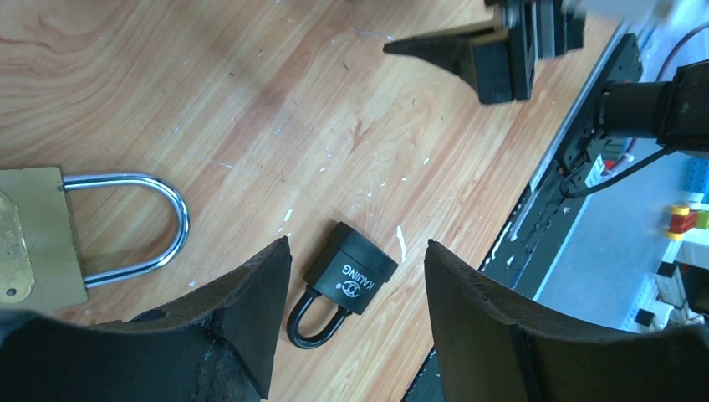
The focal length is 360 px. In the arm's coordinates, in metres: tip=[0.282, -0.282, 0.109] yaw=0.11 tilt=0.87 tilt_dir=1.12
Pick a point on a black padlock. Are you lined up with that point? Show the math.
Black padlock: at (350, 270)
Going straight down, the gripper lands at: (275, 206)
Offset right in the picture ~ 0.043 m
Offset up in the picture ~ -0.045 m
Picture right, in the arm's axes = (cos(yaw), sin(yaw)) = (cos(0.11), sin(0.11)) = (0.994, 0.110)
Picture up, in the arm's axes = (-sin(yaw), cos(yaw)) = (-0.110, 0.994)
Move = offset right * picture right + offset up * picture up = 0.043 * (0.994, 0.110) + (-0.045) * (-0.110, 0.994) = (0.048, -0.040) m
New position = tip + move = (0.282, -0.282) + (0.048, -0.040) = (0.330, -0.322) m
Length of the move = sqrt(0.048**2 + (-0.040)**2) = 0.062 m
Lined up (within 0.02 m)? 0.062 >= 0.02, so no
